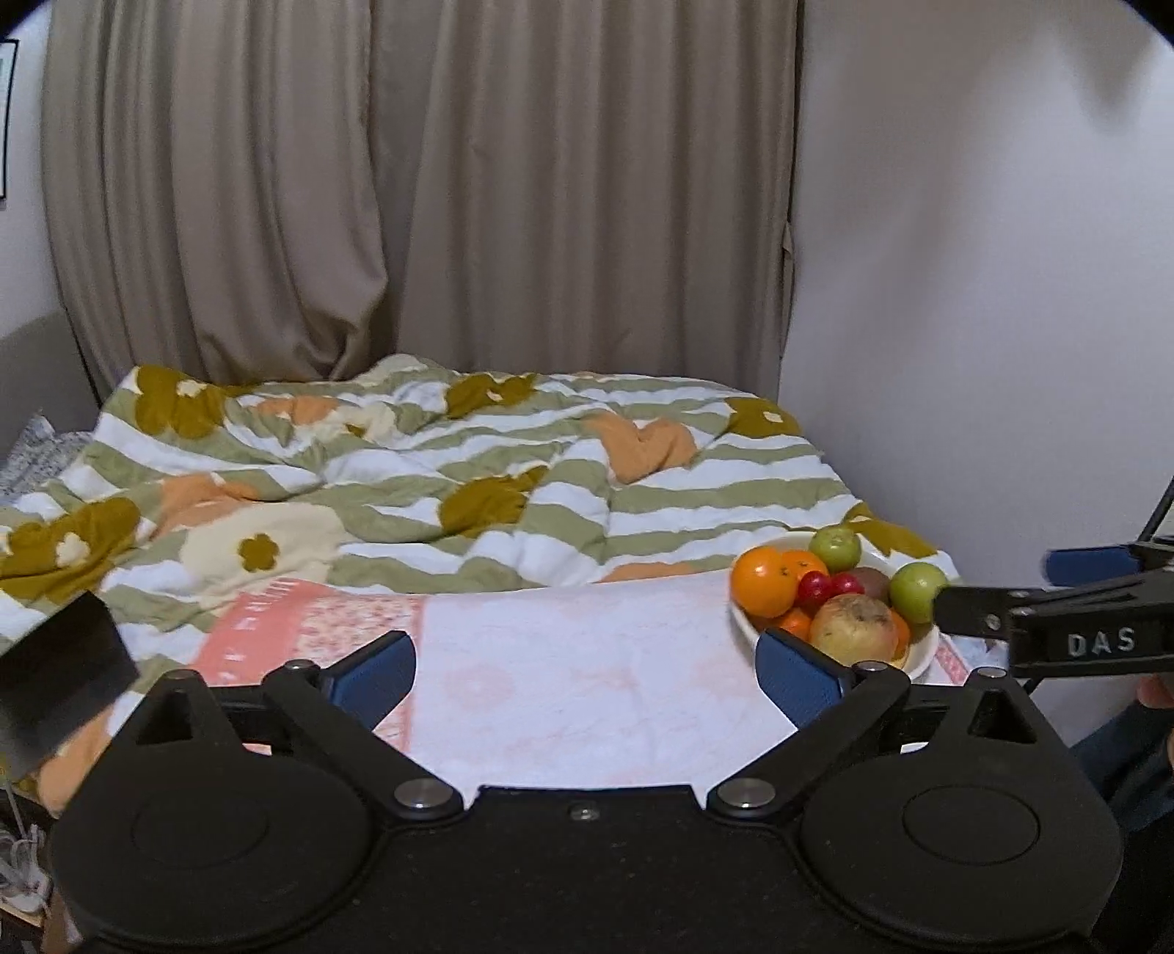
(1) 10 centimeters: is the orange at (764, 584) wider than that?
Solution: no
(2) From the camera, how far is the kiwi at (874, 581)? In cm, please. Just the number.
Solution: 44.3
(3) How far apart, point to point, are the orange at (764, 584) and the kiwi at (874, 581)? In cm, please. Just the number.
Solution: 12.7
